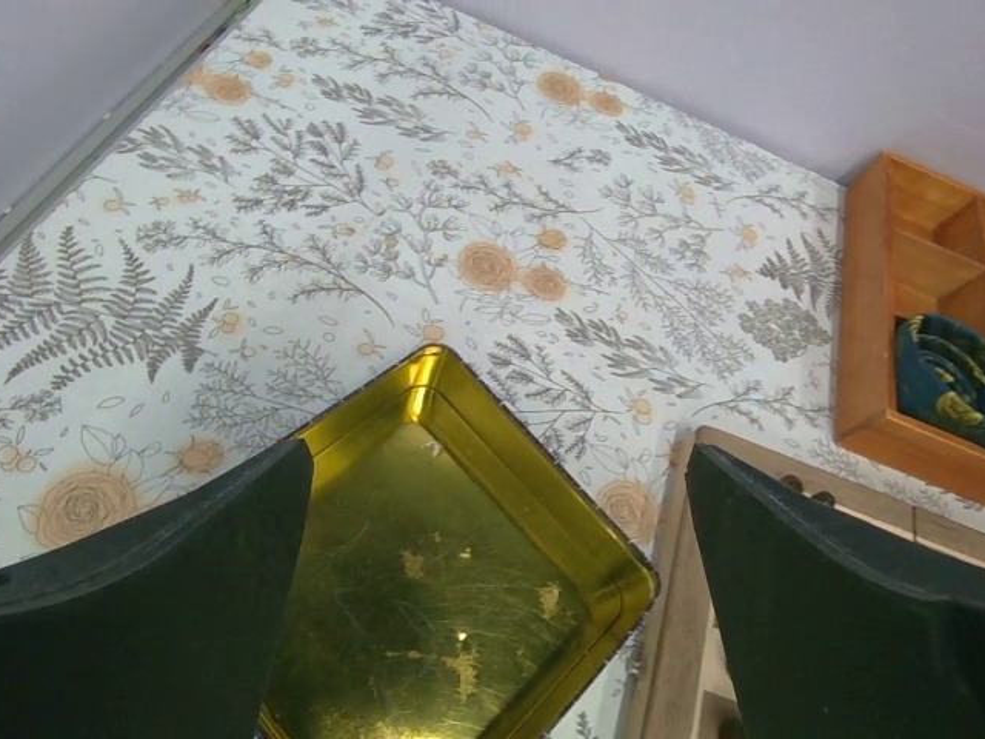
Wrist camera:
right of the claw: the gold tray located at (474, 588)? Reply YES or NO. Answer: NO
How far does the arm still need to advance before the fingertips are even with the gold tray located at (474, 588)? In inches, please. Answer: approx. 2.0 inches
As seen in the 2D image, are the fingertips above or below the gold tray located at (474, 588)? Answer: above
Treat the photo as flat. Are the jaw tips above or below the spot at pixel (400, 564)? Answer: above
